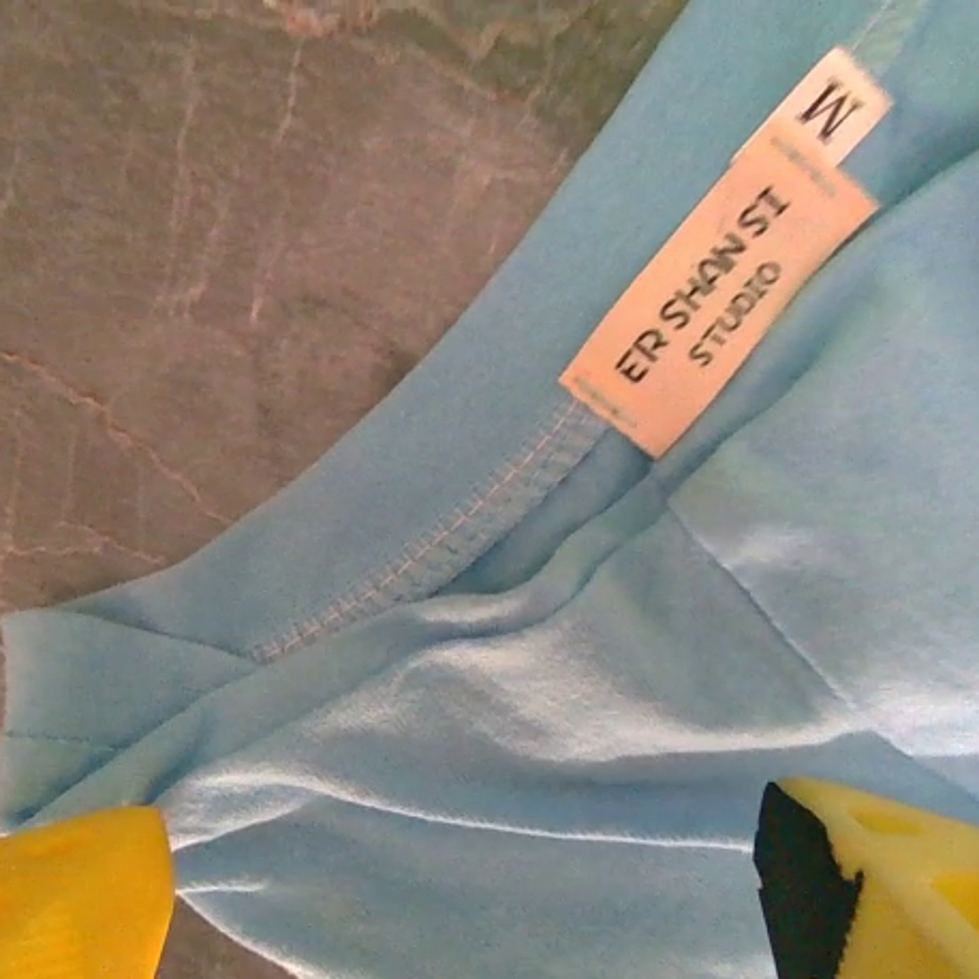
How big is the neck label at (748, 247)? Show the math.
Physical size ≈ 5.3 cm
Endpoints: (602, 418), (881, 95)
Apparent size = √((881 - 602)² + (418 - 95)²) = 427 px
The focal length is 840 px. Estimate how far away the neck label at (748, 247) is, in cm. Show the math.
Depth = focal length · physical size / apparent size = 840 · 5.3 / 427 = 10.4 cm
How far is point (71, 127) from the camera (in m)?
0.11
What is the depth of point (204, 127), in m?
0.11
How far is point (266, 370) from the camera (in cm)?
11.0
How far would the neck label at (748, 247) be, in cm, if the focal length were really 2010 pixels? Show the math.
Depth = focal length · physical size / apparent size = 2010 · 5.3 / 427 = 24.9 cm
